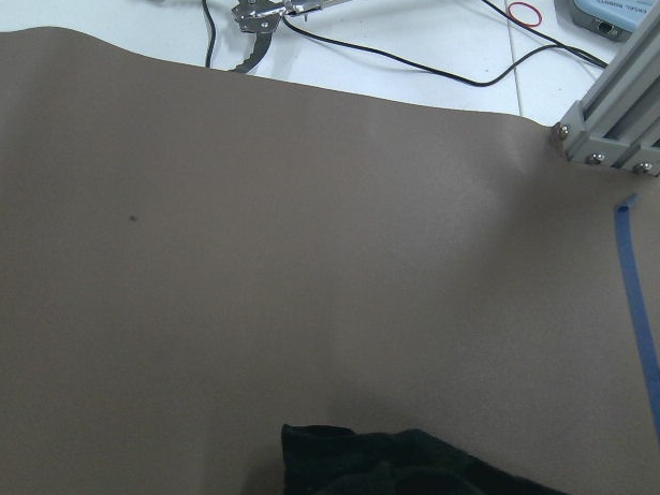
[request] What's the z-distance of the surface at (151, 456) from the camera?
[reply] Approximately 8.2 in.
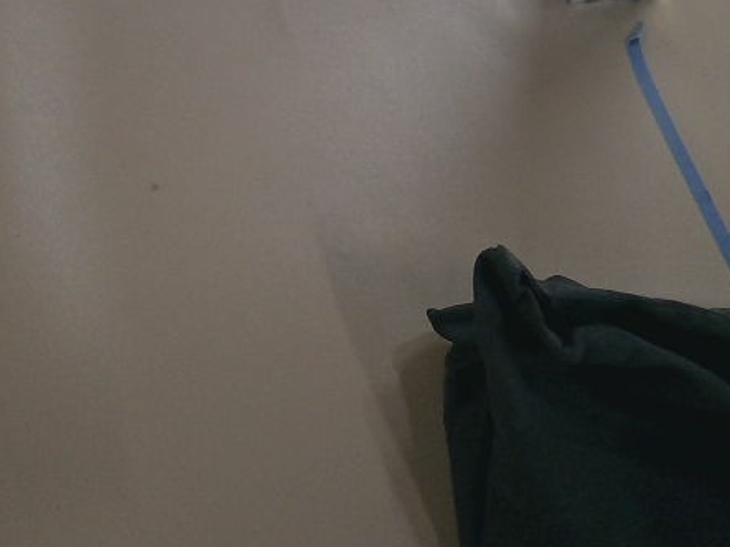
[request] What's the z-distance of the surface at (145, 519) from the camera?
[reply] Approximately 11.2 in.
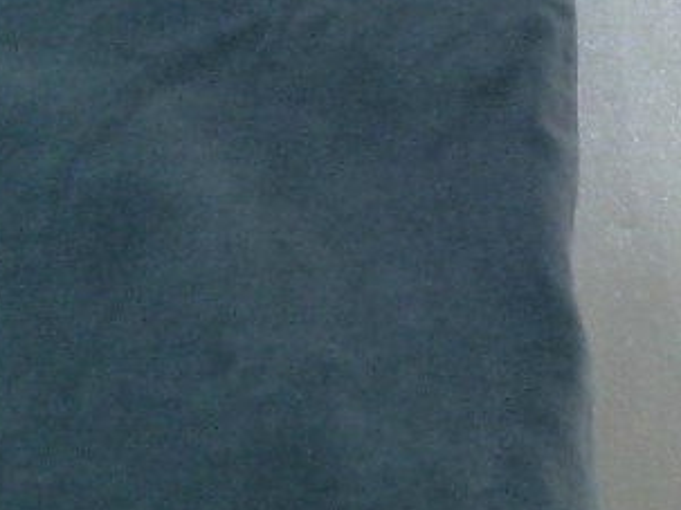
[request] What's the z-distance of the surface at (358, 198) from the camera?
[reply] Approximately 8.4 in.
